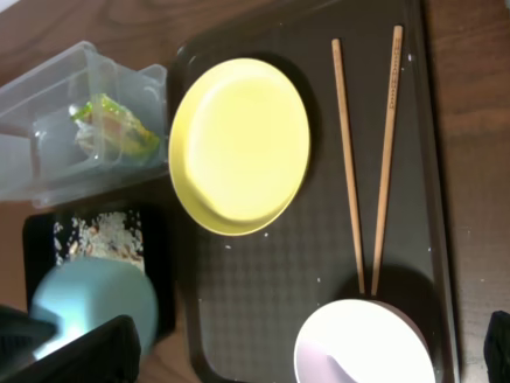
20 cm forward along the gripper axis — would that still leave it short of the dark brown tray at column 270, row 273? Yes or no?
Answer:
Yes.
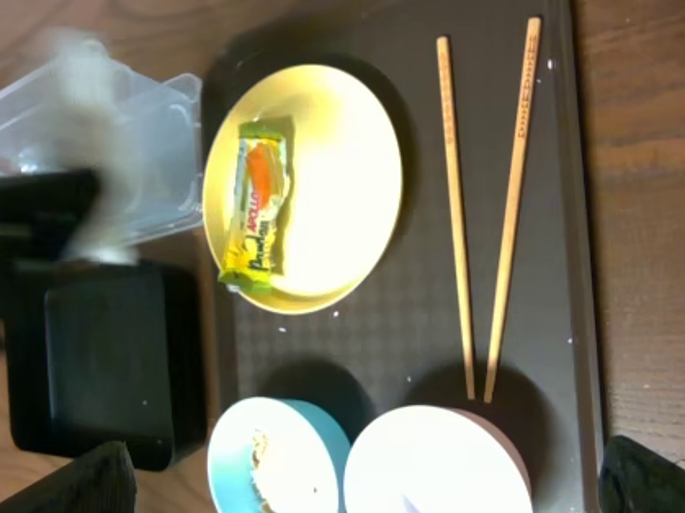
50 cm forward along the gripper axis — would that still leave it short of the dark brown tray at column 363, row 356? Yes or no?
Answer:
No.
